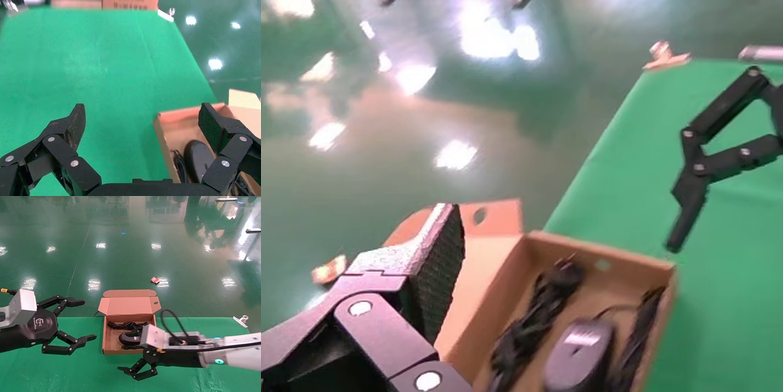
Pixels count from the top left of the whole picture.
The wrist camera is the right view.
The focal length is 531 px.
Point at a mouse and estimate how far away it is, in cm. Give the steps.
Position in the image: (576, 362)
Edge pixels: (549, 356), (605, 370)
Size in pixels = sqrt((605 - 549)^2 + (370 - 356)^2) = 58 px
Actual size ≈ 5.6 cm
Depth = focal length * actual size / size in pixels = 531 * 5.6 / 58 = 51.3 cm
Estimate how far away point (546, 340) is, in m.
0.556
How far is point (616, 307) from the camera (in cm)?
56.6
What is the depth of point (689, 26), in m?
2.550
